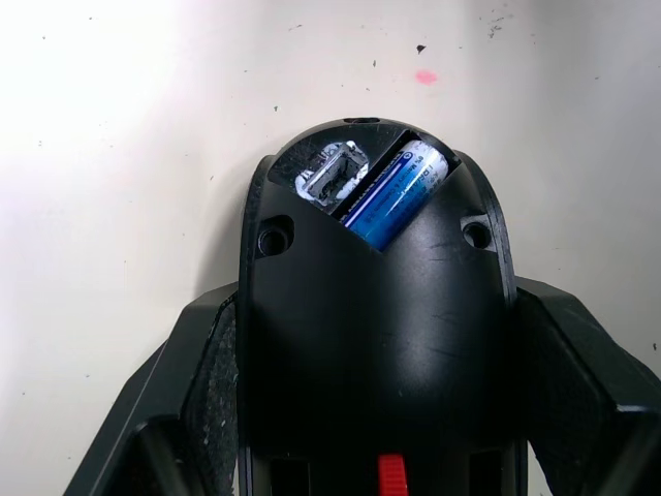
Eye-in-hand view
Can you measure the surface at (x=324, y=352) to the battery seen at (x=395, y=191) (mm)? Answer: 35
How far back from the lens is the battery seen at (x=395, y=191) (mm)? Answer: 85
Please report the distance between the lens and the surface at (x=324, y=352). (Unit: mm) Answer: 77
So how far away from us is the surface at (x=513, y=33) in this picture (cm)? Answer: 12.5
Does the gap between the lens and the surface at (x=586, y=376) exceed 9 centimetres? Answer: No.
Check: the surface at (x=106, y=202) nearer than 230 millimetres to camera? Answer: Yes.
